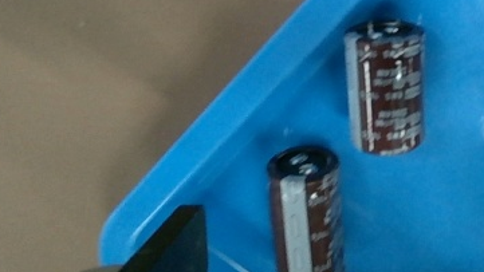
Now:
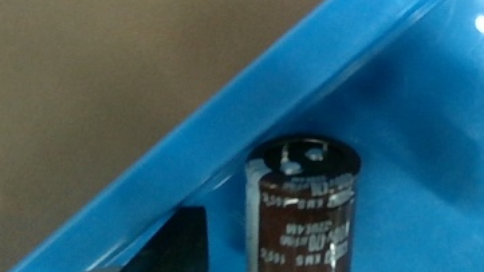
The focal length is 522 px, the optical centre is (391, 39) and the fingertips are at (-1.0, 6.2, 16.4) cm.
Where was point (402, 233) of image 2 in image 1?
[461, 92]
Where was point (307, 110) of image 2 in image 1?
[383, 0]
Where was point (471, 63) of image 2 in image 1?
out of view
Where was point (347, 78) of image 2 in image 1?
out of view
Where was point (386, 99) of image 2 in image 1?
out of view
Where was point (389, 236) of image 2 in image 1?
[452, 95]
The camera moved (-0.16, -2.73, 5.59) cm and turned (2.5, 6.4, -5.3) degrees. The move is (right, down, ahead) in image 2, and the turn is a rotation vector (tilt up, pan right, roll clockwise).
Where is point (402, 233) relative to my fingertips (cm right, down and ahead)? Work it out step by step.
In image 1: (461, 92)
Lens distortion: small
Corrected for the turn = (461, 92) rotated by (-2.5, -6.4, 5.3) degrees = (396, 118)
Shift in y = 118 - 233 = -115 px
Pixels from centre = 118 - 39 = 79 px
Depth = (focal length × move down - pixels from centre × move ahead) / shift = (522 × (-2.73) - 79 × 5.59) / (-115) = (-1425.06 - 441.61) / (-115) = -1866.67 / (-115) = 16.2 cm
Right of the camera = (x - centre x) × depth / focal length = (402 - 391) × 16.2 / 522 = 0.3 cm
Down from the camera = (y - centre y) × depth / focal length = (233 - 39) × 16.2 / 522 = 6.0 cm
From the fingertips = (right, down, depth) - fingertips = (0.3, 6.0, 16.2) - (-1.0, 6.2, 16.4) = (1.3, -0.2, -0.2) cm
Is that point where the fingertips would close? yes
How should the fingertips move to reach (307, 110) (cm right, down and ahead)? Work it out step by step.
In image 1: (383, 0)
Lens distortion: small
Corrected for the turn = (383, 0) rotated by (-2.5, -6.4, 5.3) degrees = (327, 19)
Shift in y = 19 - 110 = -91 px
Pixels from centre = 19 - 39 = -20 px
Depth = (focal length × move down - pixels from centre × move ahead) / shift = (522 × (-2.73) - (-20) × 5.59) / (-91) = (-1425.06 - (-111.8)) / (-91) = -1313.26 / (-91) = 14.4 cm
Right of the camera = (x - centre x) × depth / focal length = (307 - 391) × 14.4 / 522 = -2.3 cm
Down from the camera = (y - centre y) × depth / focal length = (110 - 39) × 14.4 / 522 = 2.0 cm
From the fingertips = (right, down, depth) - fingertips = (-2.3, 2.0, 14.4) - (-1.0, 6.2, 16.4) = (-1.3, -4.2, -2.0) cm
Is that point where the fingertips would close? no
